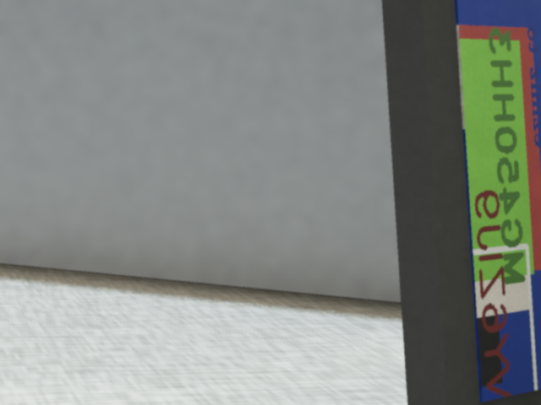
Quick one: depth of the spot at (376, 21)? Answer in centimetres. Answer in JSON. -> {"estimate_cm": 57.6}
What's the range from the camera to the spot at (37, 207)? Answer in centimetres. Answer in JSON. -> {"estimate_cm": 65.9}
What's the camera depth reading for the spot at (296, 284)? Answer in centimetres. Answer in JSON. -> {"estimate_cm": 59.8}
Let me know whether the spot at (50, 203) is farther from the camera than 40 centimetres. Answer in JSON. -> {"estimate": true}
Kindly provide the distance between the spot at (376, 21) and the spot at (4, 72). Answer in centimetres. Answer in JSON. -> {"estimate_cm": 15.5}
